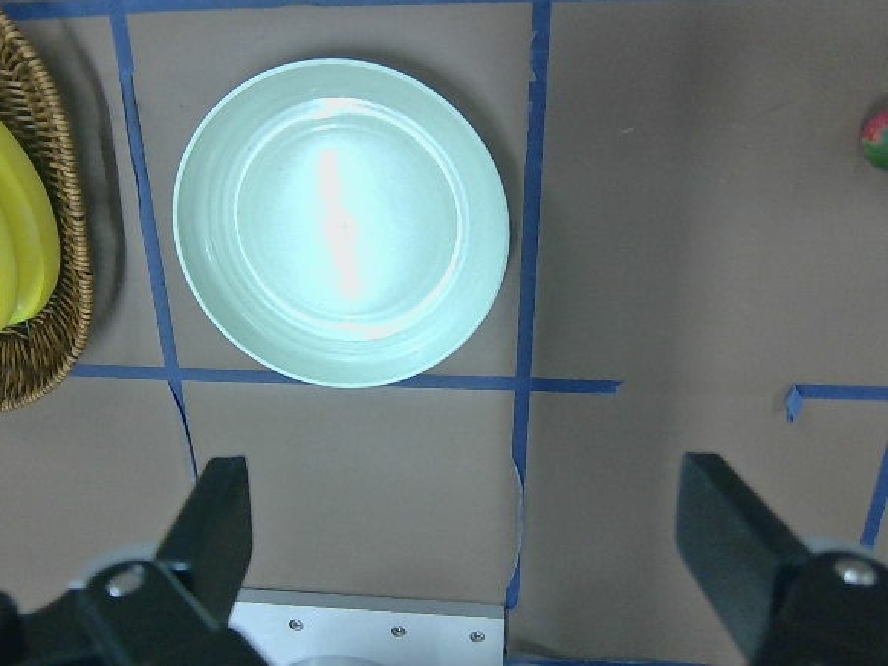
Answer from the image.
Input: Do you know how wide the plate near (341, 225) is?
Output: 19.6 cm
Input: depth of the plate near (341, 225)
Output: 42.9 cm
